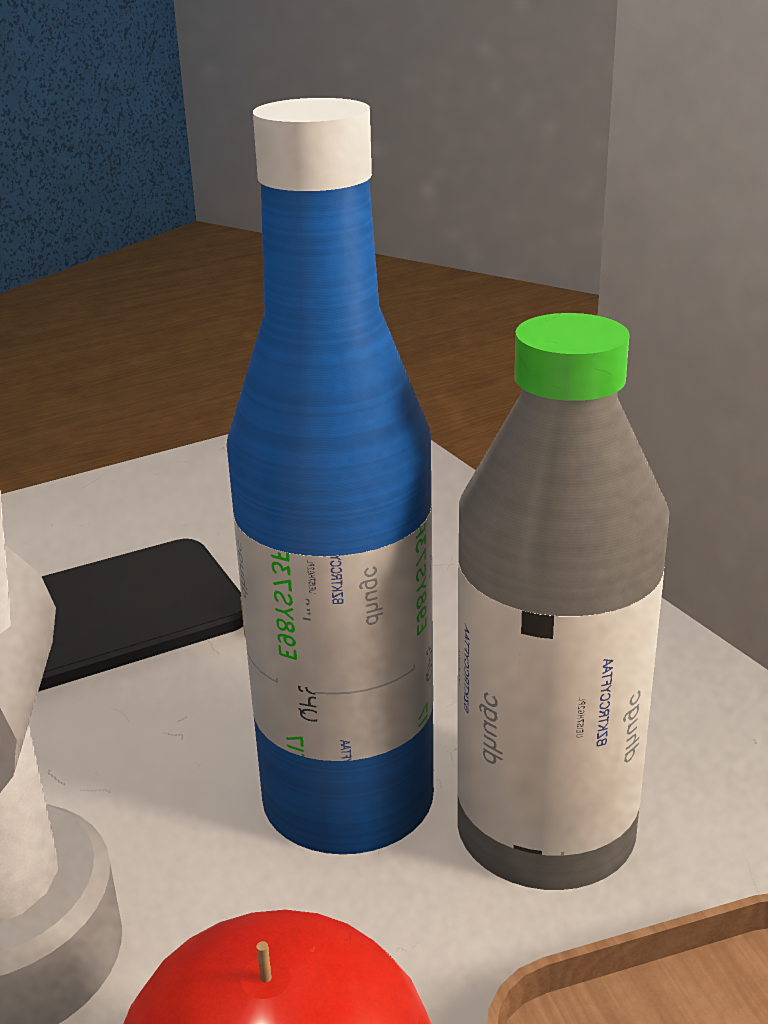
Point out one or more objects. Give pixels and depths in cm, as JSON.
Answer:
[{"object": "bottle", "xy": [332, 504], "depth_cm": 33.4}]

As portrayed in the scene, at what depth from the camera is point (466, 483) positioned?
2.037 ft

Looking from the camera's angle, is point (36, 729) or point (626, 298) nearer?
point (36, 729)

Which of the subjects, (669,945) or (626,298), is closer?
(669,945)

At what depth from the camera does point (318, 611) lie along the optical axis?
1.154 feet

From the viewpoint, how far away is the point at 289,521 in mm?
339

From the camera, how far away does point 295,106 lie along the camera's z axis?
0.315m

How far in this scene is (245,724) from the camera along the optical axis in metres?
0.458

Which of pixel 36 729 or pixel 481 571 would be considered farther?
pixel 36 729

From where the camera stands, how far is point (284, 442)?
33.1 cm

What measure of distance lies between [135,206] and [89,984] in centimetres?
370.6

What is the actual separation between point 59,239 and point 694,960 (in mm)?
3536

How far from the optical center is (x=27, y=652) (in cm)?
31.0

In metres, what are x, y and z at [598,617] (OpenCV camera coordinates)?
(0.059, 0.029, 0.333)

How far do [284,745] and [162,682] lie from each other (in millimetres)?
114

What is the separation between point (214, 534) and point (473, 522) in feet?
0.873

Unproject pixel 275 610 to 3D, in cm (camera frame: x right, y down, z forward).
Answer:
(-3.2, 2.9, 35.8)

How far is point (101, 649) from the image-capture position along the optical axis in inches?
19.24
